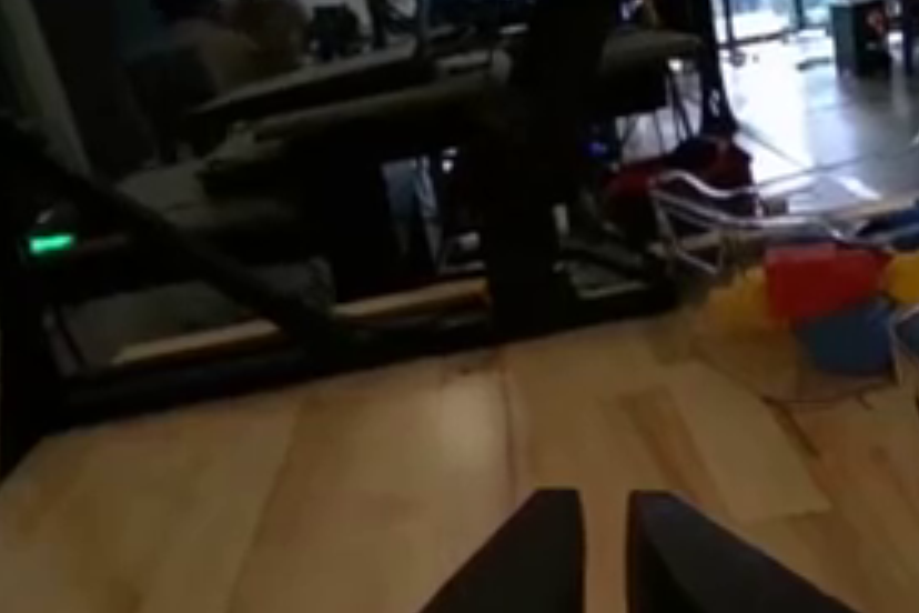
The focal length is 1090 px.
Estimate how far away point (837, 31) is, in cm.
414.5
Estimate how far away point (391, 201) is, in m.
1.169
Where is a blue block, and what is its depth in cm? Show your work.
Location: (847, 338)
Edge pixels: (800, 336), (887, 336)
Size in pixels = 887 - 800 = 87 px
Real size ~ 4.6 cm
Depth = focal length * real size / size in pixels = 1090 * 4.6 / 87 = 57.6 cm
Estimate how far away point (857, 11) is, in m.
4.119
